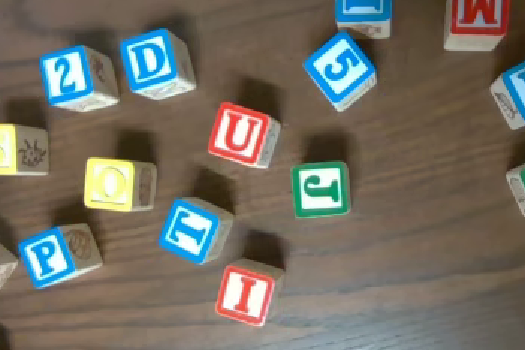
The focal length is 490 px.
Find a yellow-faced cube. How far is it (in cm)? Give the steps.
Position in the image: (120, 178)
Endpoints: (117, 209), (122, 160)
Apparent size = √((122 − 117)² + (209 − 160)²) = 49 px
Real size ≈ 2.9 cm
Distance = focal length × real size ÷ apparent size = 490 × 2.9 ÷ 49 = 29.0 cm
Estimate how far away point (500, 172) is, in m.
0.289
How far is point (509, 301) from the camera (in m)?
0.292
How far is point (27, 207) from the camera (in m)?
0.323
